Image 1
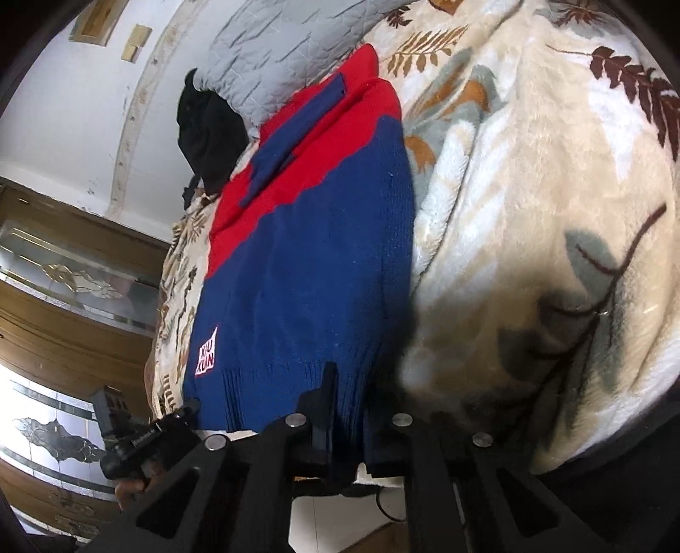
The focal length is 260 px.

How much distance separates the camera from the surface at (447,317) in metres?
It's about 0.100 metres away.
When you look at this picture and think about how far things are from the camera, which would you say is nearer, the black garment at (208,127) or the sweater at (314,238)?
The sweater, by the look of it.
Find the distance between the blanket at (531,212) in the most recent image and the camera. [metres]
About 0.074 metres.
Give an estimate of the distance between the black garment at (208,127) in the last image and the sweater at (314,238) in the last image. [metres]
I'd say 0.668 metres.
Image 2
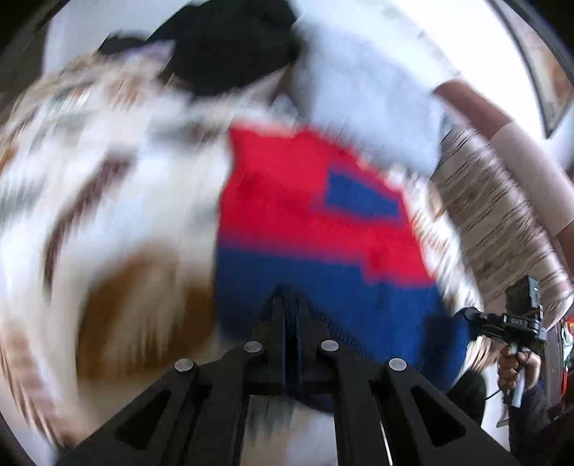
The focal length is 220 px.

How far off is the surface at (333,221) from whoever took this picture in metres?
Depth: 0.318 metres.
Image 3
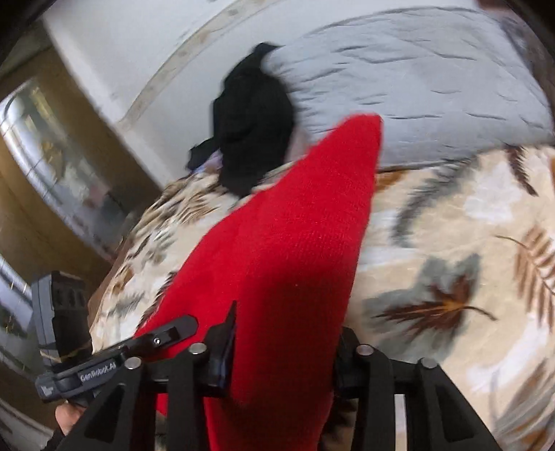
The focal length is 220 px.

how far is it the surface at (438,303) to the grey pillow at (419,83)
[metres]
Straight line: 0.336 metres.
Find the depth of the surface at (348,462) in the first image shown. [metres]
It's about 0.090 metres away.
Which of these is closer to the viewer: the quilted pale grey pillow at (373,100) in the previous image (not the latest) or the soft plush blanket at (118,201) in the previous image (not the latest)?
The soft plush blanket is closest.
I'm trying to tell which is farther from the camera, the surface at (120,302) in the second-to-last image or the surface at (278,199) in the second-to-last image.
The surface at (278,199) in the second-to-last image, by depth.
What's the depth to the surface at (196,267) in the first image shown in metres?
Roughly 0.537 metres.
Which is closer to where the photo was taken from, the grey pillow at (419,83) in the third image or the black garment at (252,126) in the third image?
The grey pillow is the nearer one.
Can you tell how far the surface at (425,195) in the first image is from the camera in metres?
Approximately 0.120 metres.
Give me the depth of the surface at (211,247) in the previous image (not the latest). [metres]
0.217 metres, roughly.
